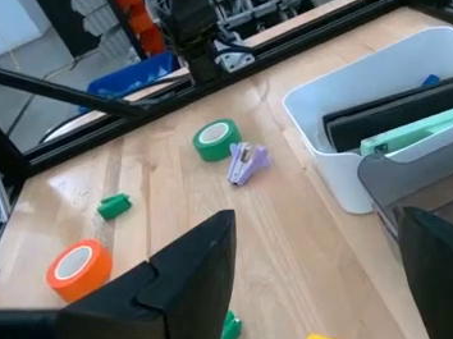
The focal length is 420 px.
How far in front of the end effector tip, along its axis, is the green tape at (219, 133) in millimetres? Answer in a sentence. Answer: Depth-wise, along the approach, the green tape at (219, 133) lies in front of the fingers by 419 mm.
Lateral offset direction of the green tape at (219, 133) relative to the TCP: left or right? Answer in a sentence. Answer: To bring the tool in line with the green tape at (219, 133), nudge it left.
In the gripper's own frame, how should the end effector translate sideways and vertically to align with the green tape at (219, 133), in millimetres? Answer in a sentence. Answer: Aligning the claw with the green tape at (219, 133) in the end effector's frame takes 86 mm left and 111 mm down.
